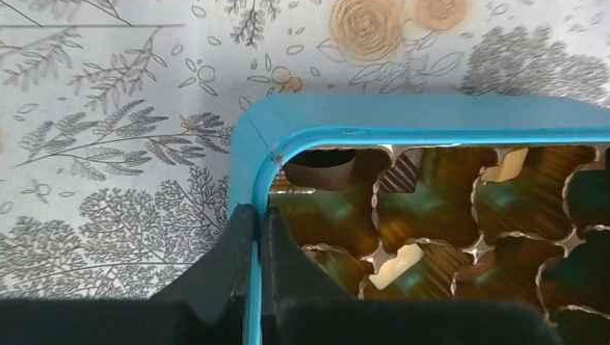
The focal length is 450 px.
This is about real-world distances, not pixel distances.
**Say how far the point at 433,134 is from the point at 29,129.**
About 17.8 cm

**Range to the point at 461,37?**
About 23.9 cm

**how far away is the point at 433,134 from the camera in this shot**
About 14.4 cm

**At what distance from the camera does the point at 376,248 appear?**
About 20.0 cm

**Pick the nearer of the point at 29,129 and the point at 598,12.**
The point at 29,129

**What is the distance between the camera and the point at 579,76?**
About 26.1 cm

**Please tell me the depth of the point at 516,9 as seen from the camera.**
About 24.3 cm

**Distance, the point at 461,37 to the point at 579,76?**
About 7.6 cm

